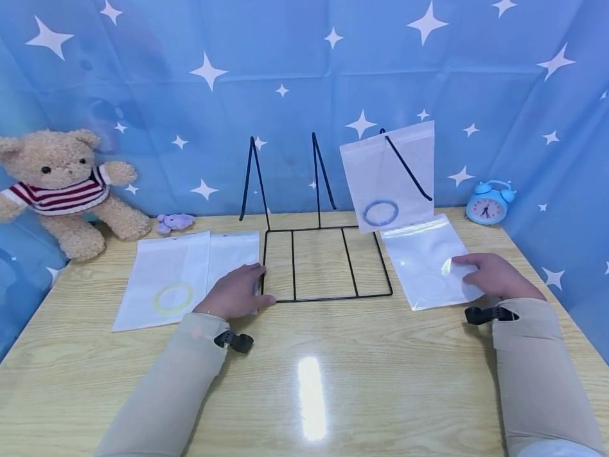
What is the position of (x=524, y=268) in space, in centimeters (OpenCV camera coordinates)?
(46.4, 9.4, 62.5)

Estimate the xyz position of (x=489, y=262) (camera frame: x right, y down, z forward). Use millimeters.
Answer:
(319, 66, 513)

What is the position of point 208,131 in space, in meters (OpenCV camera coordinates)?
(-0.193, -0.216, 0.618)

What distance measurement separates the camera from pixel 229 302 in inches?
19.76

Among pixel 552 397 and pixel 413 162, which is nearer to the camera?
pixel 552 397

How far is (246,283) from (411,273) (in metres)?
0.34

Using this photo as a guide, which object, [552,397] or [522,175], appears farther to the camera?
[522,175]

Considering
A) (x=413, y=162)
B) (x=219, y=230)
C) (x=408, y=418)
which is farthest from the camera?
(x=219, y=230)

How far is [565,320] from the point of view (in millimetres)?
538

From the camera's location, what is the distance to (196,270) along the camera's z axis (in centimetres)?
64.2

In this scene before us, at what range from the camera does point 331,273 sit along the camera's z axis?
0.63m

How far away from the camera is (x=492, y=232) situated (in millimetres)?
721

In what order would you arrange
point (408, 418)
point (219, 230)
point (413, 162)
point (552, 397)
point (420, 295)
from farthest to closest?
point (219, 230) > point (420, 295) > point (413, 162) > point (408, 418) > point (552, 397)

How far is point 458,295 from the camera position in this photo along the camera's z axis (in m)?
0.58

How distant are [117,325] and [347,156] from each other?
523 millimetres

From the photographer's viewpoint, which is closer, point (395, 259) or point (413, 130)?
point (413, 130)

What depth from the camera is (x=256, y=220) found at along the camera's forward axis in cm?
75.2

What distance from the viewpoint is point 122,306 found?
583 mm

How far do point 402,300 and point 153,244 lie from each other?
1.814 feet

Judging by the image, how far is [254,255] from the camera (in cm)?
67.1

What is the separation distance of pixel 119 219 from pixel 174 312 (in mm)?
285

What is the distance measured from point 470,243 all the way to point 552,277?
0.17 m

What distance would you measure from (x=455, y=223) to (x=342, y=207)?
0.29 metres
